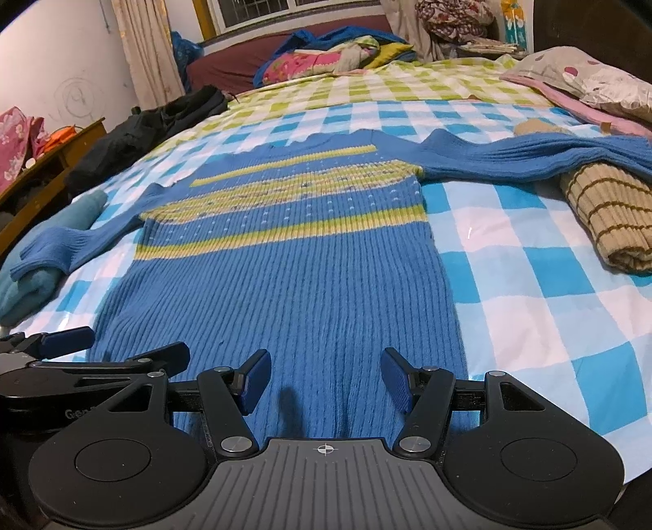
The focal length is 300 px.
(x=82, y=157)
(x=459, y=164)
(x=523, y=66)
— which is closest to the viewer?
(x=459, y=164)

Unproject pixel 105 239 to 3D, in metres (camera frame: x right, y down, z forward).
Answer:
(-0.320, -0.064, 0.352)

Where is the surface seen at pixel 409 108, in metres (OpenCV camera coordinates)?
(0.172, -0.367, 0.545)

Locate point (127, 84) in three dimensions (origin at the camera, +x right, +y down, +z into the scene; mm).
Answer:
(-1656, -1651, 1702)

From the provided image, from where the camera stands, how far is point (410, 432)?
0.06 metres

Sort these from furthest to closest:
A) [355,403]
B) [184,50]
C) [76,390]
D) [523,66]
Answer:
[184,50], [523,66], [355,403], [76,390]

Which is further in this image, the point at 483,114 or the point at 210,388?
the point at 483,114

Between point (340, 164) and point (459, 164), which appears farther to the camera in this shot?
point (340, 164)

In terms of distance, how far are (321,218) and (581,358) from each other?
0.809 ft

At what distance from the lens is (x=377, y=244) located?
0.24m

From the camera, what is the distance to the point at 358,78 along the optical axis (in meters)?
0.88

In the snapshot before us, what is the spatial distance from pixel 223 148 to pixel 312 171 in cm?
30.5

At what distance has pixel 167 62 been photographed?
1.64 m

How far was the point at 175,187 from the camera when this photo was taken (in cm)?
41.4

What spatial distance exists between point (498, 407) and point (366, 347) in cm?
11.7

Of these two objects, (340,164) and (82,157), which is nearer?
(340,164)

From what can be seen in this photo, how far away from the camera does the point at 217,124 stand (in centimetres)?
75.9

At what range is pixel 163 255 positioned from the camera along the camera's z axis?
1.002ft

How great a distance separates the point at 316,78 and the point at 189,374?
1285mm

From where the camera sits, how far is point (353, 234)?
0.857ft

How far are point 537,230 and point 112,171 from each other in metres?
1.08

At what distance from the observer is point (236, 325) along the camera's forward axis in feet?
0.70

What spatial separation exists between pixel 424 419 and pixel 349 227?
0.22m
